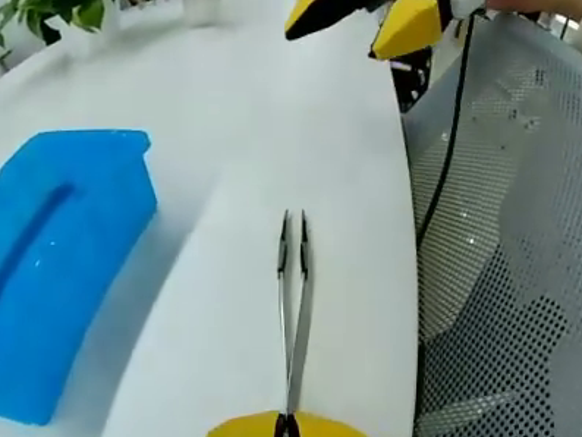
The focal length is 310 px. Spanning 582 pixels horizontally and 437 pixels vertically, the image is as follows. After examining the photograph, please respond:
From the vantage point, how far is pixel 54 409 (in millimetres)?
97

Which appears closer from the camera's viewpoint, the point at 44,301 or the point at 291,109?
the point at 44,301

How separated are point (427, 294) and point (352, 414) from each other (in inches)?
4.21

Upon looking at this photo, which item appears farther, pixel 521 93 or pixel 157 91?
pixel 157 91

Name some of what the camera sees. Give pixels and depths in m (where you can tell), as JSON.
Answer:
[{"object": "chair", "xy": [566, 248]}, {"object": "tweezers", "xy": [304, 307], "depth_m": 0.149}]

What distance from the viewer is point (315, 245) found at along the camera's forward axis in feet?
0.574

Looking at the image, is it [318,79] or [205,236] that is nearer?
[205,236]

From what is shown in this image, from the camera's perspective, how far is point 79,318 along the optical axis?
122mm

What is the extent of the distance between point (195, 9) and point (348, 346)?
64.7 cm

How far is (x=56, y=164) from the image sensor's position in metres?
0.181

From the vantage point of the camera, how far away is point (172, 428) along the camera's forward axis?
0.340 ft

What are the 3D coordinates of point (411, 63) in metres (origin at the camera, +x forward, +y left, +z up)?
(0.897, -0.398, 0.535)

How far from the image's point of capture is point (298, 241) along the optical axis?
17.6 centimetres

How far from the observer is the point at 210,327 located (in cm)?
13.8

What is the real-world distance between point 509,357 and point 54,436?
0.769 feet

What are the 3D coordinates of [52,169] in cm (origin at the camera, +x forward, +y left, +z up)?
(18.1, 17.9, 4.5)

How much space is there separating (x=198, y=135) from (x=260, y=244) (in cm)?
12.8

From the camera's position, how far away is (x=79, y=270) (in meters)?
0.121
